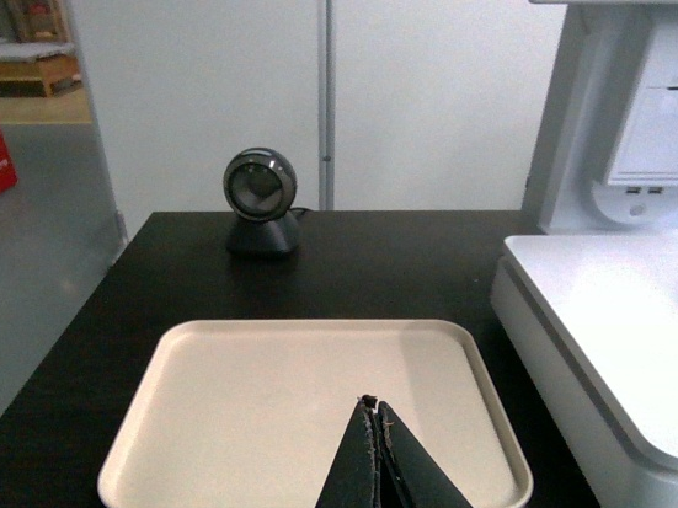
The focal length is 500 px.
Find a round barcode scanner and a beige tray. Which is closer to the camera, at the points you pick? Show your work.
Round barcode scanner: pixel (259, 181), depth ≈ 60.4 cm
Beige tray: pixel (231, 431), depth ≈ 39.4 cm
Depths: 39.4 < 60.4
Closer: beige tray
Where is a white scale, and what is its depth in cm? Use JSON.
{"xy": [619, 215], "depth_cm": 54.9}
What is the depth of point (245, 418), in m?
0.404
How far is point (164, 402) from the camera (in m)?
0.417
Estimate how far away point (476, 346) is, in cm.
48.3
